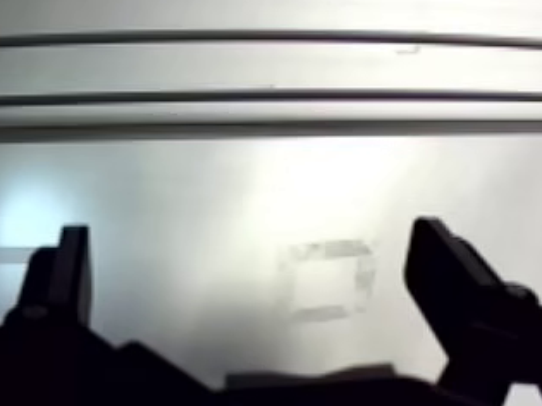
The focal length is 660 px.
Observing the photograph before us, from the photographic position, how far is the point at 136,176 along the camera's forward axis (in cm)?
52.7

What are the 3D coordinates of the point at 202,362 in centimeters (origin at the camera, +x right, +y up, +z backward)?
(-6.7, -16.2, -65.8)

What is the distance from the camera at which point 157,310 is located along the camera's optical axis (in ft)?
2.001

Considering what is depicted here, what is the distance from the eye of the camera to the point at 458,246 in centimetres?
15.8

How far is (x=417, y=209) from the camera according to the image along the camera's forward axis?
593 mm

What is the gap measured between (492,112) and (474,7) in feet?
0.334

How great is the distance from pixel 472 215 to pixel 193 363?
12.26 inches

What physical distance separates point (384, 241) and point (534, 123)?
0.587 ft

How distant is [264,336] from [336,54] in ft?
0.956

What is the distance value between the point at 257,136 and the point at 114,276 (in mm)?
183

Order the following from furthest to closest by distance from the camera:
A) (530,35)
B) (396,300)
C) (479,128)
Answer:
(396,300) > (479,128) > (530,35)

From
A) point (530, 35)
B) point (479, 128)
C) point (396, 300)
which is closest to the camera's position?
point (530, 35)

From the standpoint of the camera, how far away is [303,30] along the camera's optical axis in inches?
19.36

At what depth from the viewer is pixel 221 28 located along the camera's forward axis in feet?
1.569

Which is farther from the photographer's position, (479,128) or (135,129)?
(479,128)

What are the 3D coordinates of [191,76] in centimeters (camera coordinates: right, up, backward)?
(-6.0, 9.6, -49.6)

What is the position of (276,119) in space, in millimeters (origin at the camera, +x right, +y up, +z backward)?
(4, 67, -530)

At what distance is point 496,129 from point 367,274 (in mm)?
181

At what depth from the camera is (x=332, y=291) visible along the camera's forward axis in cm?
63.2

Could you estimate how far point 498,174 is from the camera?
1.935ft

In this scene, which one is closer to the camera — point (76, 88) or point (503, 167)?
point (76, 88)

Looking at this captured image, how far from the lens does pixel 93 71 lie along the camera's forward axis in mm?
479

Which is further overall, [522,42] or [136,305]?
[136,305]
